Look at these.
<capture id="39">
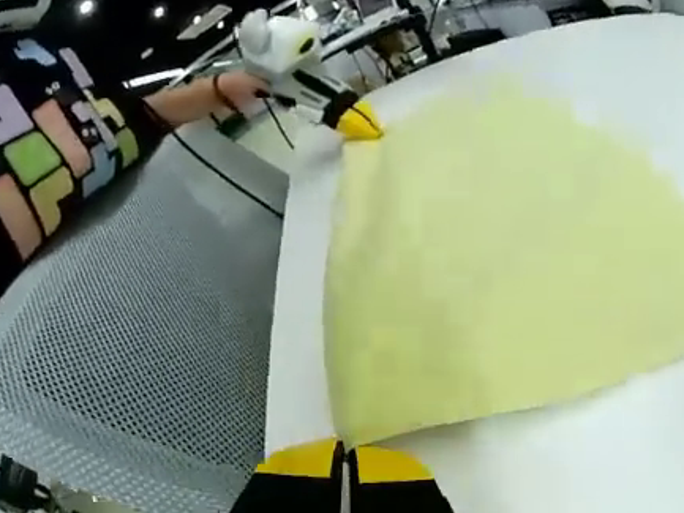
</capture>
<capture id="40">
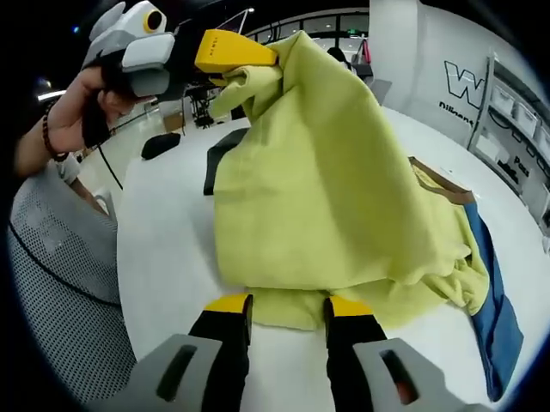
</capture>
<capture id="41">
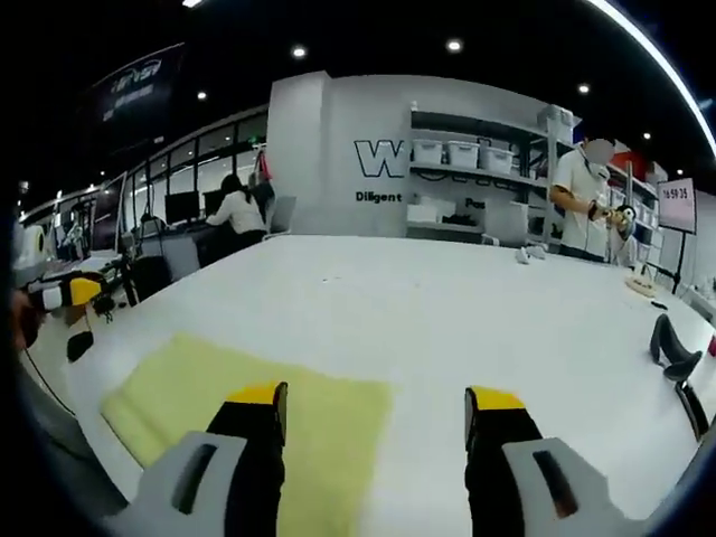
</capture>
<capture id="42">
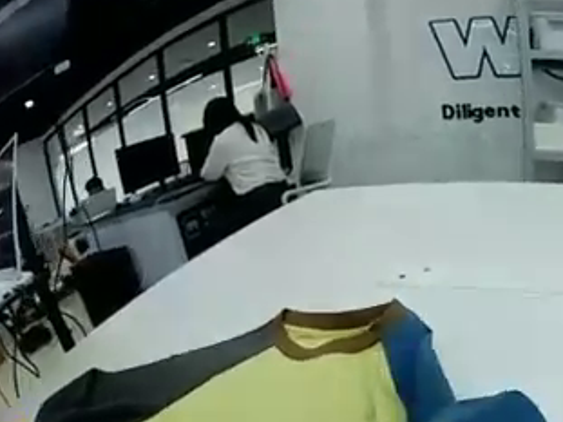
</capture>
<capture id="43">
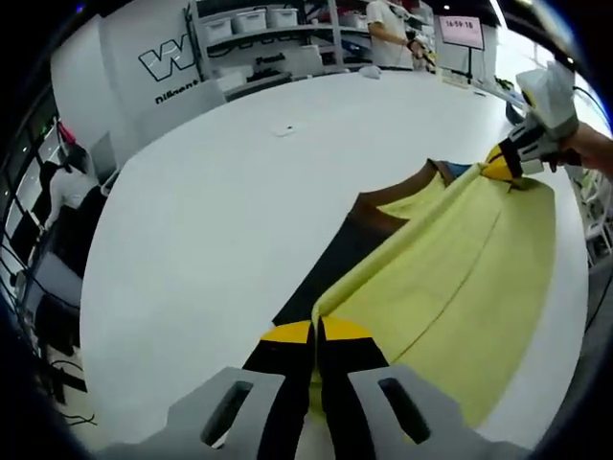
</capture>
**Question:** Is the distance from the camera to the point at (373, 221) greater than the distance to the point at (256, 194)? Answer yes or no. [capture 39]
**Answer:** No

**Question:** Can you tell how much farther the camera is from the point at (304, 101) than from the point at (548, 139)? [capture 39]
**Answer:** 13.6 cm.

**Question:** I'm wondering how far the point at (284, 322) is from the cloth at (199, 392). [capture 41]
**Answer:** Just about 19.6 cm.

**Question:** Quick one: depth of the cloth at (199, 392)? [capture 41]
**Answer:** I'd say 20.9 cm.

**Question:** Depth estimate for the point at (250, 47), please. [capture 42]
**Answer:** 364.8 cm from the camera.

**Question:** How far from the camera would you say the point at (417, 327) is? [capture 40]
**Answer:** Looks like 9.4 cm.

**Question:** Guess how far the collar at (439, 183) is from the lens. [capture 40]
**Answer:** Its depth is about 22.5 cm.

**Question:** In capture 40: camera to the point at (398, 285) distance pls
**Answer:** The point at (398, 285) sits about 12.0 cm away.

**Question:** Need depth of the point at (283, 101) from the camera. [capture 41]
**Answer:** The depth is 205.5 cm.

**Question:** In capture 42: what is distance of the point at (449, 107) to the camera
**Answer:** Roughly 237.8 cm from the viewpoint.

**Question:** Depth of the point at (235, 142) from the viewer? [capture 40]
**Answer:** 26.1 cm or so.

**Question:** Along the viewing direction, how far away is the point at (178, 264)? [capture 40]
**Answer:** Somewhere near 13.4 cm.

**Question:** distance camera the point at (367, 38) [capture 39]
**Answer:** 63.0 cm or so.

